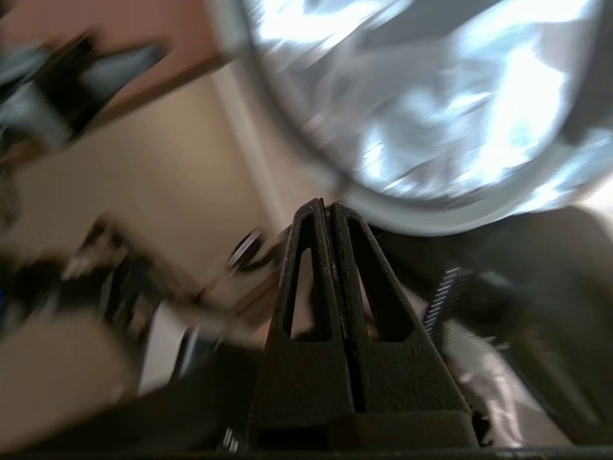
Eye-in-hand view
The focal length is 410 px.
I'm trying to tell which is farther from the camera, the surface at (x=171, y=299) or the surface at (x=272, y=69).
Answer: The surface at (x=171, y=299).
Find the depth of the surface at (x=141, y=421).
Answer: Approx. 0.326 metres.
From the camera, how far is the surface at (x=304, y=32)?
Answer: Approx. 0.304 metres.
what depth is the surface at (x=83, y=95) at
Answer: Approx. 0.343 metres.
Compute the depth of the surface at (x=88, y=429) in camera coordinates.
Answer: Approx. 0.308 metres.
